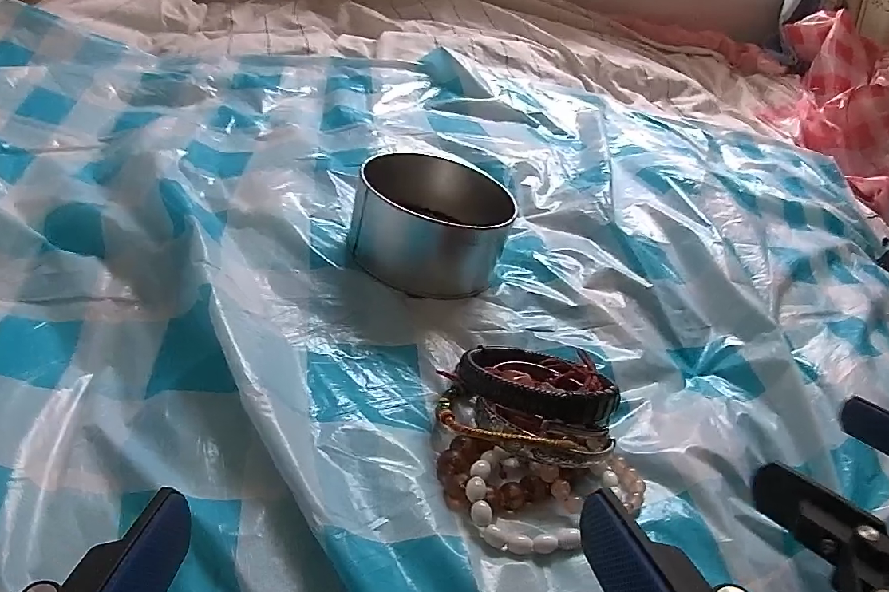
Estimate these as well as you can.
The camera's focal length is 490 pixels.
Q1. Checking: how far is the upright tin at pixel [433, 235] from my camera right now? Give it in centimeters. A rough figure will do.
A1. 26 centimeters

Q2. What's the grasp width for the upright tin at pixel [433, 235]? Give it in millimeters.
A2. 90 millimeters

